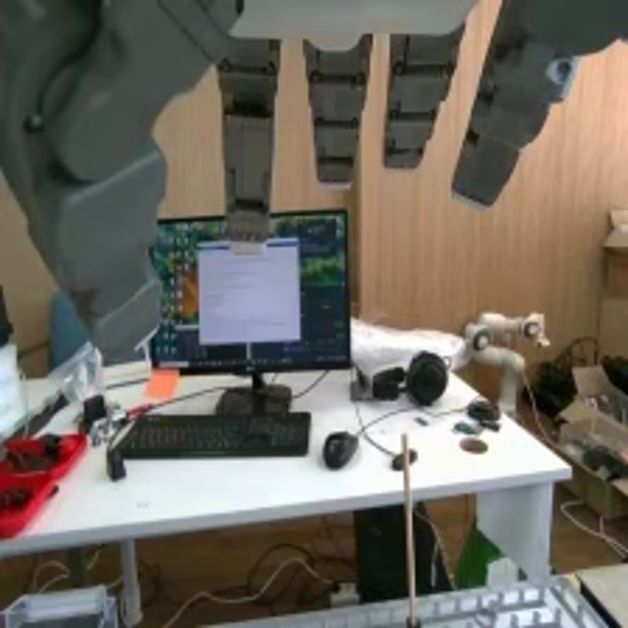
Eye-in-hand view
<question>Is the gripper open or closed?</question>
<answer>Open, fingers extended</answer>
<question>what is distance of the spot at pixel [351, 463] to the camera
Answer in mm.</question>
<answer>802 millimeters</answer>
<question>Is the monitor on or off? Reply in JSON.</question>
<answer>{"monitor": "on"}</answer>
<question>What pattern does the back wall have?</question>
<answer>The back wall has a light brown wood-grain pattern.</answer>
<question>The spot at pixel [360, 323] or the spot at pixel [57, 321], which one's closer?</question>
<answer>the spot at pixel [360, 323]</answer>
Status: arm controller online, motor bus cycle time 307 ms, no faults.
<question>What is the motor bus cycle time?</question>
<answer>The motor bus cycle time is 307 ms.</answer>
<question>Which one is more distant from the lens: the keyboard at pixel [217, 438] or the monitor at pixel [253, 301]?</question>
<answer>the monitor</answer>
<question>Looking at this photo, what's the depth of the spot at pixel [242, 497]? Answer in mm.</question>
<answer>716 millimeters</answer>
